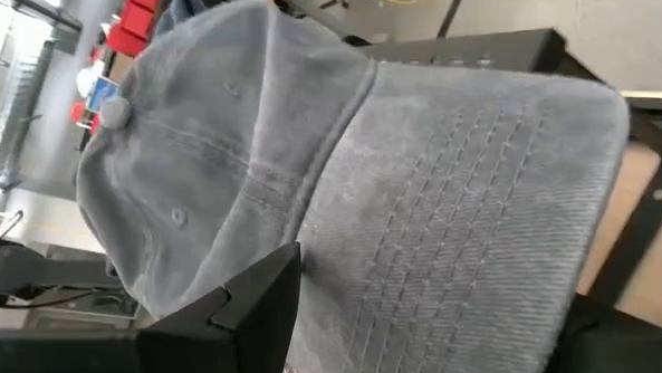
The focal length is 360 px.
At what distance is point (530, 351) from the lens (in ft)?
0.217

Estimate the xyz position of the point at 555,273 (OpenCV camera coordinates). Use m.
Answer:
(0.042, 0.016, 0.066)

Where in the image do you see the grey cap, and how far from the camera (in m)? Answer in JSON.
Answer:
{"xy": [349, 191], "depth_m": 0.103}

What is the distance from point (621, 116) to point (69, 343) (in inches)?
3.82

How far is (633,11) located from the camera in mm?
1023

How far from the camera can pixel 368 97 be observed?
11.8 cm

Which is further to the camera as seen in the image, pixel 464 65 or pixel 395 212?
pixel 464 65

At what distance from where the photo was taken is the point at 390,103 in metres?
0.111

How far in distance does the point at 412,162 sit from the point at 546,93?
35mm

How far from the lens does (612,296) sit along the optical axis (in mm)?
191

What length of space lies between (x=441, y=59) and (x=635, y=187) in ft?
0.452

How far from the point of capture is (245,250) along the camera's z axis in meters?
0.125

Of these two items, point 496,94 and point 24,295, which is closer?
point 496,94

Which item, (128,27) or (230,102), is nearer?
(230,102)

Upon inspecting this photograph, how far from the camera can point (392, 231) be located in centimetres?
9.0

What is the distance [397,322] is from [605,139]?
0.058 metres

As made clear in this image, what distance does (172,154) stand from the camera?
0.147m

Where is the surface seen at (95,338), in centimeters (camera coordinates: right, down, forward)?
(-2.3, 1.5, 3.5)
